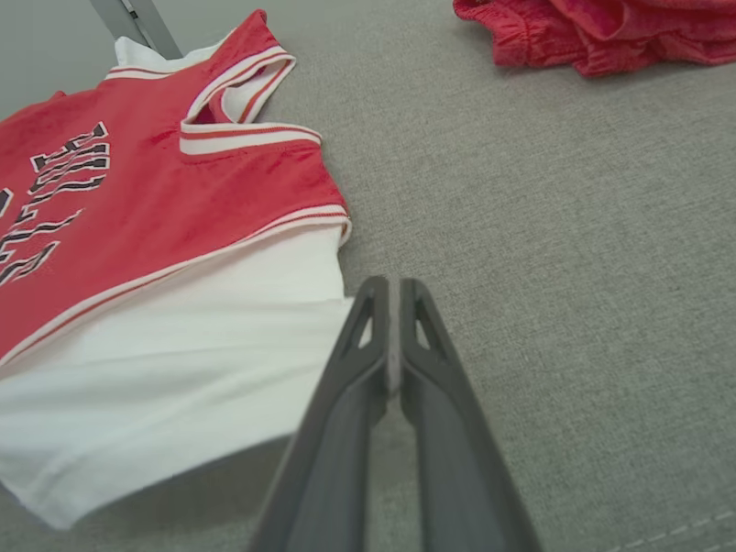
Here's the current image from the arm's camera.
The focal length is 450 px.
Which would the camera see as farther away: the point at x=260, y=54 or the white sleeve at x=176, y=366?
The point at x=260, y=54

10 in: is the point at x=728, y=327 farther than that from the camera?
Nope

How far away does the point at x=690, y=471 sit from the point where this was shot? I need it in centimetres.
Around 12.3 cm

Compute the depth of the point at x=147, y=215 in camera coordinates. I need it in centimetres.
Around 22.5 cm

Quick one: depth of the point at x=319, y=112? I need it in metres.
Around 0.265 m

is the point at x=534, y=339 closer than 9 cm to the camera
Nope

